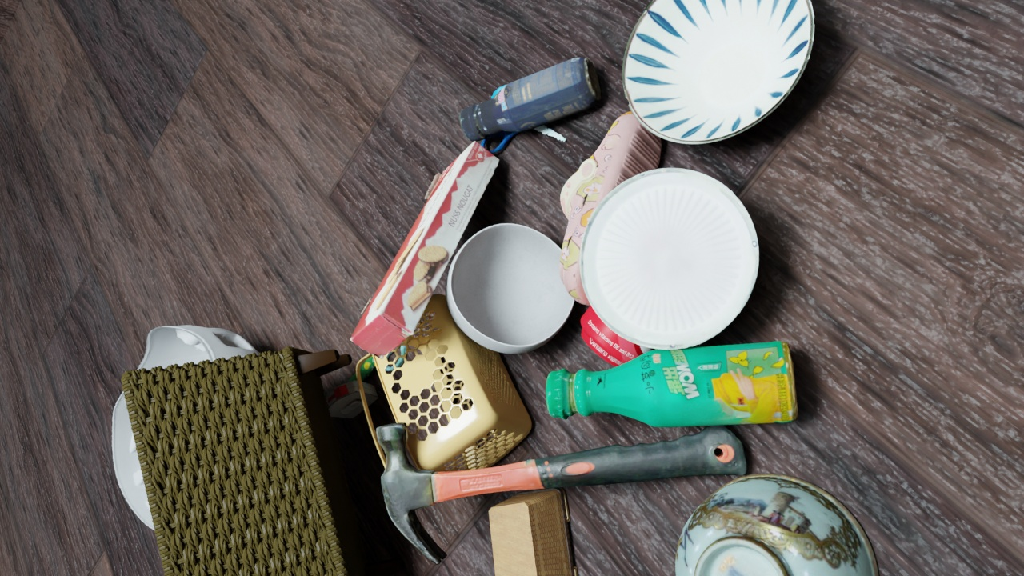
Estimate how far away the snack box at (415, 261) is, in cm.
78.4
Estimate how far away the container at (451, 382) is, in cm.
79.8
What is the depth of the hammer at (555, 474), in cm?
67.2
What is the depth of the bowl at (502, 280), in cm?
76.9
